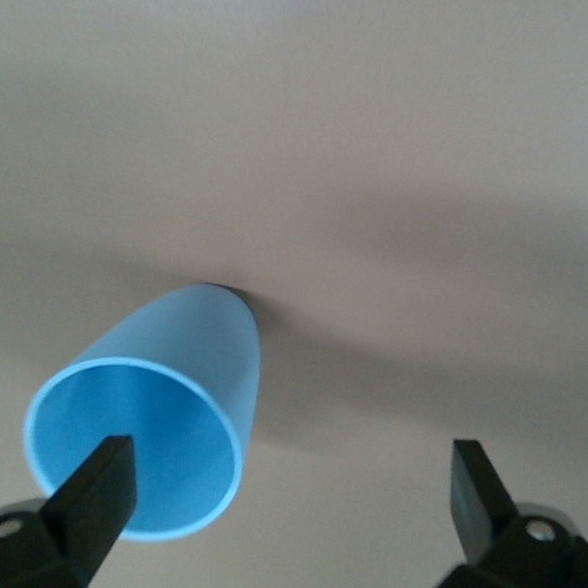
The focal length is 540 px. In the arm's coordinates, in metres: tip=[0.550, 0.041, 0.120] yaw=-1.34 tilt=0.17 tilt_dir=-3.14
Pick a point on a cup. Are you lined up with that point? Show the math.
Cup: pixel (158, 414)
Where the gripper would land: (319, 303)
Gap right in the picture ≈ -0.077 m
Gap up in the picture ≈ -0.042 m
Picture right, in the arm's axes = (cos(yaw), sin(yaw)) = (cos(-1.34), sin(-1.34)) = (0.229, -0.973)
Picture up, in the arm's axes = (-sin(yaw), cos(yaw)) = (0.973, 0.229)
Move = gap right · picture right + gap up · picture up = -0.077 · (0.229, -0.973) + (-0.042) · (0.973, 0.229) = (-0.058, 0.065) m
Target = tip + move = (0.550, 0.041) + (-0.058, 0.065) = (0.492, 0.106) m
Length of the move = √((-0.058)² + 0.065²) = 0.087 m
Lined up (within 0.02 m)? 0.087 ≥ 0.02, so no
